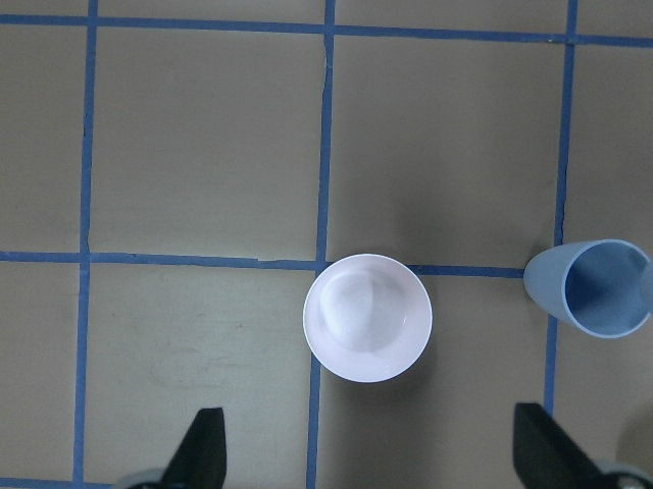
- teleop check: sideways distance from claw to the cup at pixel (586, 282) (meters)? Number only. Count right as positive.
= 0.233
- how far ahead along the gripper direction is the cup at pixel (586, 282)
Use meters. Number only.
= 0.299
